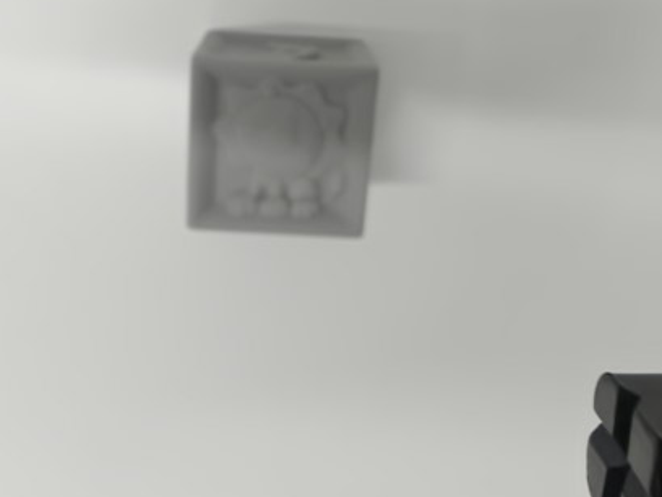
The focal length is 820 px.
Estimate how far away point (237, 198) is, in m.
0.248
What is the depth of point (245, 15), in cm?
28.2
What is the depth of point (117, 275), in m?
0.311
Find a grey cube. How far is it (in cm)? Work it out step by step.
Pixel: (283, 104)
Edge pixels: (190, 128), (370, 137)
Size in pixels = sqrt((370 - 190)^2 + (137 - 128)^2) = 180 px
Actual size: about 5.3 cm
Depth = focal length * actual size / size in pixels = 820 * 5.3 / 180 = 24.1 cm
